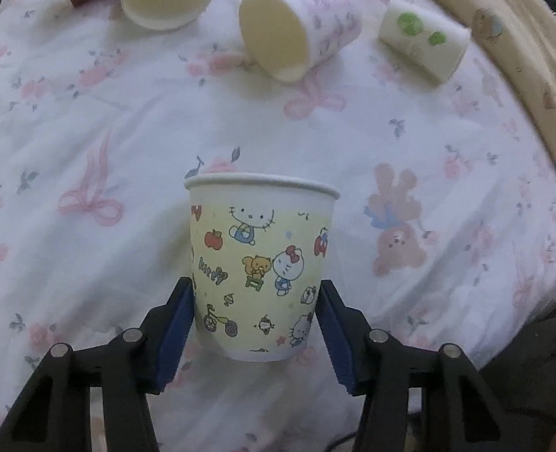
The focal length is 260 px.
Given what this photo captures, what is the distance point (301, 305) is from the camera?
0.330ft

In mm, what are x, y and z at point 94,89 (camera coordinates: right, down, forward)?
(-131, -99, 137)

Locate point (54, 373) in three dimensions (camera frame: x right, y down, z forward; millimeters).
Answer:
(-63, 44, 46)

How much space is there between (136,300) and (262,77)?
0.557 ft

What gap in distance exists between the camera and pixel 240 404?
0.128 meters

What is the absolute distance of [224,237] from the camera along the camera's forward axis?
9.2 centimetres

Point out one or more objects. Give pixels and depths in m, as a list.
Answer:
- yellow cartoon-print paper cup [260, 269]: 0.092 m
- floral bedsheet [82, 136]: 0.132 m

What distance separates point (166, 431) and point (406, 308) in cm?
17.3

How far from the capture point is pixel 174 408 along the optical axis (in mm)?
120

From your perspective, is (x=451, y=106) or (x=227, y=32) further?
(x=451, y=106)

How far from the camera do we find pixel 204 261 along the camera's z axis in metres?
0.097

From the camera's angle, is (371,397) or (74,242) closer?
(371,397)

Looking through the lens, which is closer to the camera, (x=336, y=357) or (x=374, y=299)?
(x=336, y=357)

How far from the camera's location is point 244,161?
0.518ft

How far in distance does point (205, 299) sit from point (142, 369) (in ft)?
0.134

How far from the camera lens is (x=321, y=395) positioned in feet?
0.443

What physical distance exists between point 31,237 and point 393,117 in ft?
0.920

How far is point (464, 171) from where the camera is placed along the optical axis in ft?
0.634
